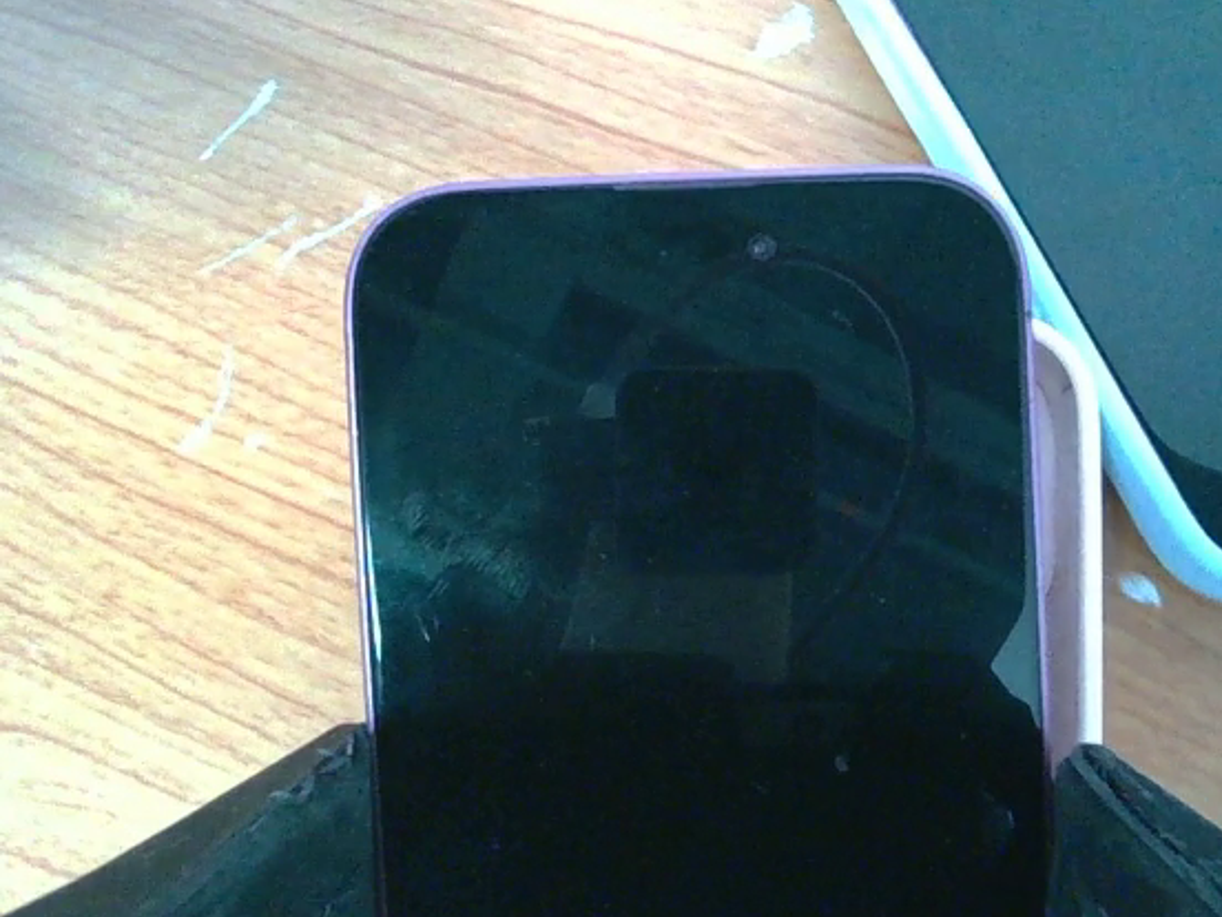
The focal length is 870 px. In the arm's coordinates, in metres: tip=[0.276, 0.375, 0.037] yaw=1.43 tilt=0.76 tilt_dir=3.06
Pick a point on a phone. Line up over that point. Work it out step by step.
Phone: at (691, 428)
Spot straight below the gripper: (720, 773)
Error right in the image ≈ -0.002 m
Error up in the image ≈ 0.035 m
Image right, in the arm's axes = (cos(yaw), sin(yaw)) = (cos(1.43), sin(1.43)) = (0.140, 0.990)
Image up, in the arm's axes = (-sin(yaw), cos(yaw)) = (-0.990, 0.140)
Move = error right × image right + error up × image up = -0.002 × (0.140, 0.990) + 0.035 × (-0.990, 0.140) = (-0.035, 0.003) m
New position = tip + move = (0.276, 0.375) + (-0.035, 0.003) = (0.241, 0.378) m
Distance to move = √((-0.035)² + 0.003²) = 0.035 m
Lined up before the move (within 0.02 m)? 0.035 ≥ 0.02, so no
